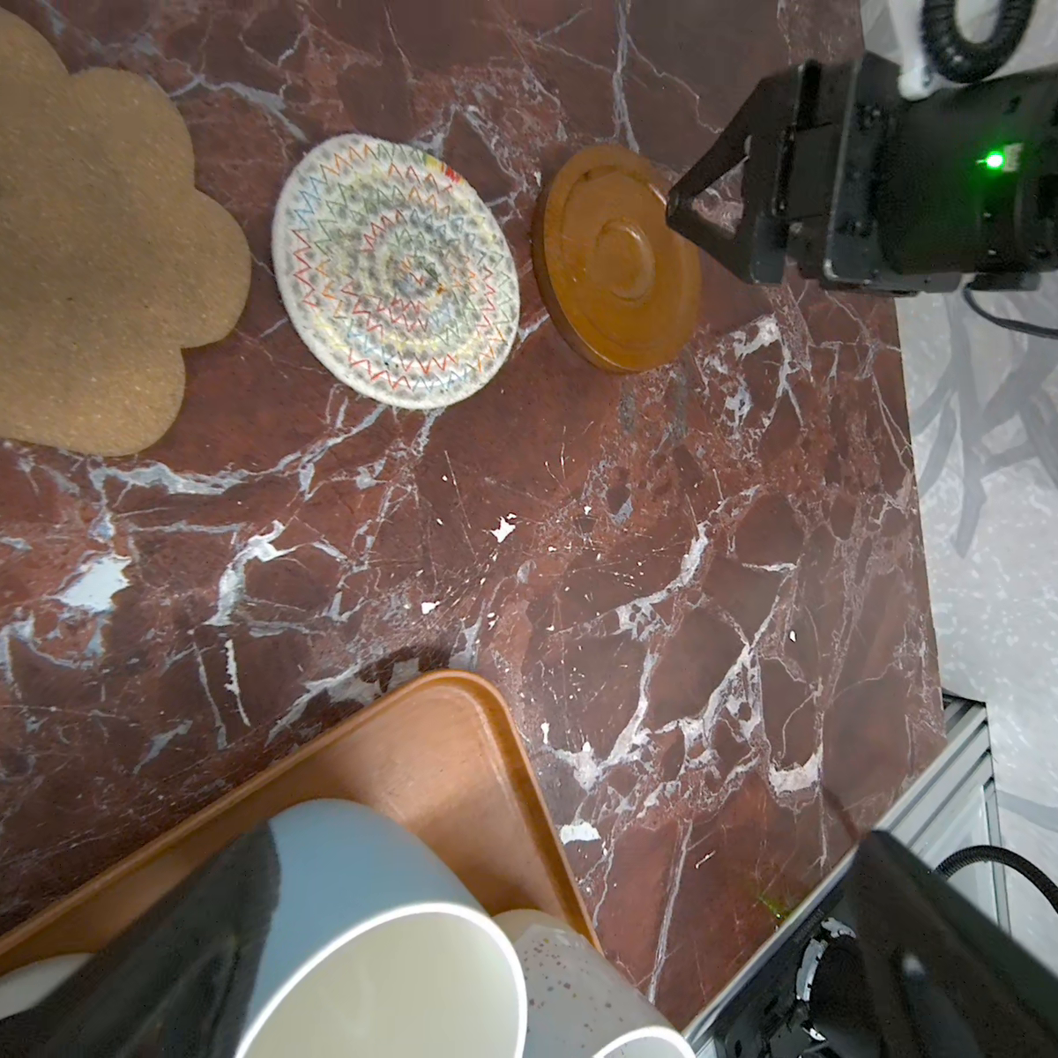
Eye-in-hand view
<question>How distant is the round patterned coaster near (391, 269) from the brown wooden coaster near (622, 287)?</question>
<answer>~127 millimeters</answer>
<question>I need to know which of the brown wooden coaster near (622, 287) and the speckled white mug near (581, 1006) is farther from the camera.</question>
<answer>The brown wooden coaster lies farther out.</answer>
